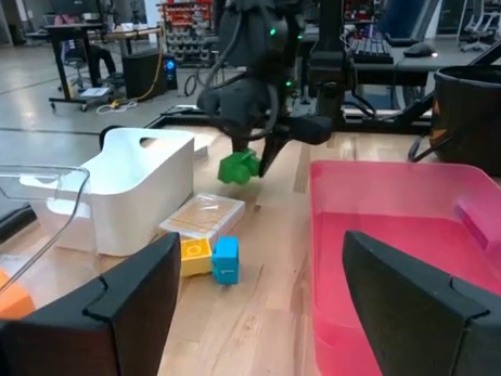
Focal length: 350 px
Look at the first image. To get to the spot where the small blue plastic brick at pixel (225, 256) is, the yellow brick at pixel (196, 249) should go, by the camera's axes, 1.1 inches right, 0.0 inches down and 1.0 inches back.
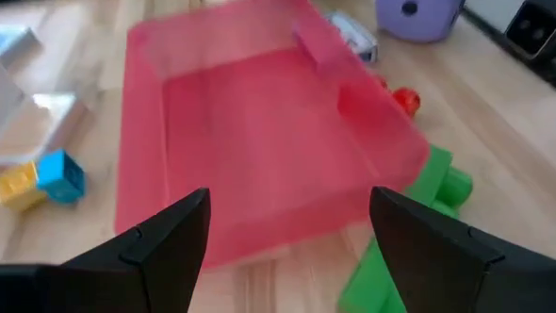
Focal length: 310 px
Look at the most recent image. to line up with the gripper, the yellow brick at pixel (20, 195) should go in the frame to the right.
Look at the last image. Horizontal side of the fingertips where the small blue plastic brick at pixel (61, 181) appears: left
